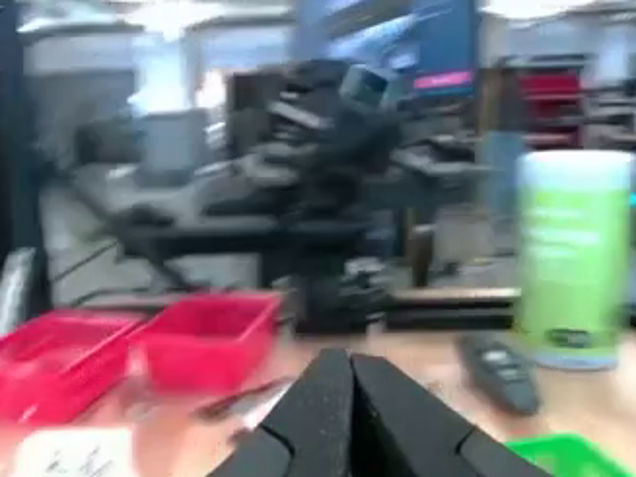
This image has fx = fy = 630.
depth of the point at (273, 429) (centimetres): 7.3
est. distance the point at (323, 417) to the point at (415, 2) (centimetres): 116.3
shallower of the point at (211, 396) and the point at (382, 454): point at (382, 454)
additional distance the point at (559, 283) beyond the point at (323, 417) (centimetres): 55.5
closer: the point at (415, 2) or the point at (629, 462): point at (629, 462)
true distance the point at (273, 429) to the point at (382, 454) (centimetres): 1.6
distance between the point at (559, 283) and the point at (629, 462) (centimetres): 19.9
